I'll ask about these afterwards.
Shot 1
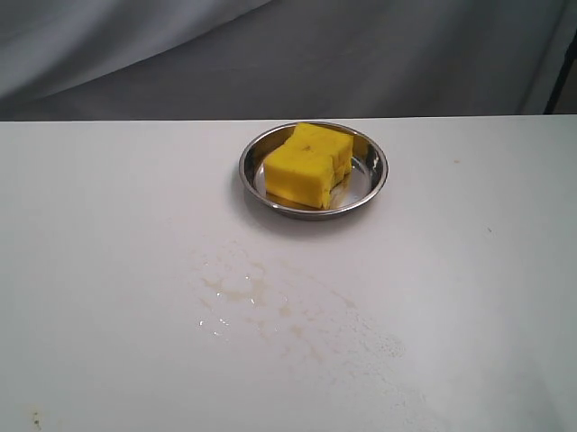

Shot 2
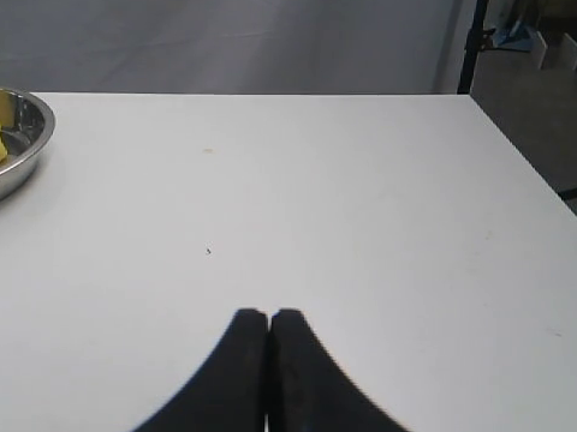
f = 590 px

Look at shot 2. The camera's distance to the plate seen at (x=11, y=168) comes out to forty-four centimetres.
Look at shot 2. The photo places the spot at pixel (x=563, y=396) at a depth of thirty-four centimetres.
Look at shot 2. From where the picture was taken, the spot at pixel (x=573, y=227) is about forty-eight centimetres away.
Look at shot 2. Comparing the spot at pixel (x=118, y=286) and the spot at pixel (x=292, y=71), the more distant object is the spot at pixel (x=292, y=71).
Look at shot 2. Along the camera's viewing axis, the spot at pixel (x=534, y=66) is two hundred eighty centimetres out.
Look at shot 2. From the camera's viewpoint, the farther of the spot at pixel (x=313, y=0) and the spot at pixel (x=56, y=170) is the spot at pixel (x=313, y=0).
